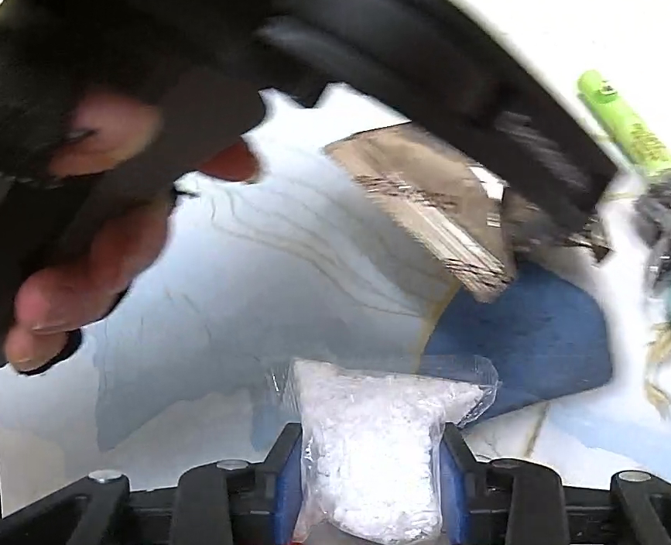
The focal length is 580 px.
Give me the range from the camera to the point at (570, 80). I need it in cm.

29.4 centimeters.

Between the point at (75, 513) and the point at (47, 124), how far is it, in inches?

2.4 inches.

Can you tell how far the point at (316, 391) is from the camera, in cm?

14.6 centimeters.

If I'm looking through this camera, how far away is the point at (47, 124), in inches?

3.0 inches.

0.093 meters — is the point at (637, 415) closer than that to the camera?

No.

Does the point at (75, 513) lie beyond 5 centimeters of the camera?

Yes.

